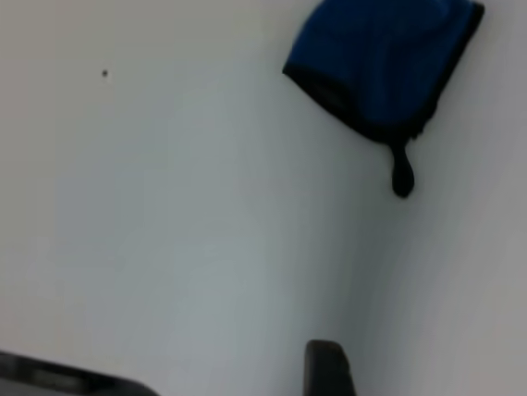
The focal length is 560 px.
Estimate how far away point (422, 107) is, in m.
0.381
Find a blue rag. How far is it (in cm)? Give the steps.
Location: (375, 60)
Endpoints: (295, 41), (438, 99)
Size in the image = √((438 − 295)² + (99 − 41)²) = 154 px
True size ≈ 10.3 cm
Depth = focal length × true size / size in the image = 560 × 10.3 / 154 = 37.5 cm
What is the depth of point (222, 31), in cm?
38.2
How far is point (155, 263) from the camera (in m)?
0.433
